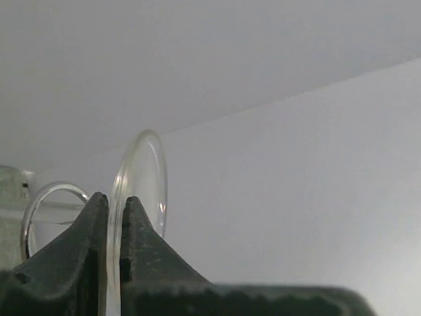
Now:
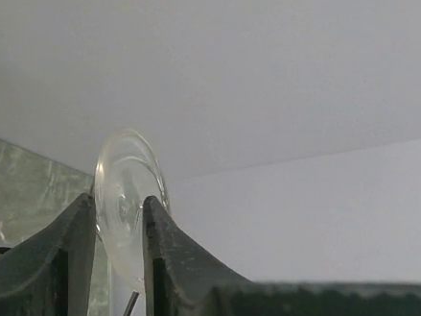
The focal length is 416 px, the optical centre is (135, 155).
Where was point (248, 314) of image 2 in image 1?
on the gripper
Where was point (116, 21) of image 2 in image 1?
[9, 9]
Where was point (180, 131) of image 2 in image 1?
[91, 111]
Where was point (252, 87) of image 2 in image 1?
[160, 62]
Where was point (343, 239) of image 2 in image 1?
[255, 192]
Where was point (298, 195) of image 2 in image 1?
[210, 156]
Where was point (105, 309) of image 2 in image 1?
hidden
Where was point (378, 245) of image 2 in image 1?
[285, 193]
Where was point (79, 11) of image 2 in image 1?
out of view
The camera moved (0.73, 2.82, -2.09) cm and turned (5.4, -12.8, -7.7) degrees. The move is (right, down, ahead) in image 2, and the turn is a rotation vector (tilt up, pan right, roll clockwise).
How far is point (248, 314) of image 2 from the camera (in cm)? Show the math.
Same point in image 1: it moves with the camera, so can't triangulate
Estimated depth ≈ 3.3 cm
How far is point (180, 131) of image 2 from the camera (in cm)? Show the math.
Same point in image 1: (91, 111)
Lens distortion: small
Corrected for the turn = (91, 111) rotated by (-5.4, 12.8, 7.7) degrees = (188, 151)
Shift in y = 151 − 131 = 20 px
Pixels from centre = 151 − 155 = -4 px
Depth = (focal length × move down − pixels from centre × move ahead) ÷ shift = (416 × 2.82 − (-4) × (-2.09)) ÷ 20 = (1173.12 − 8.36) ÷ 20 = 1164.76 ÷ 20 = 58.2 cm
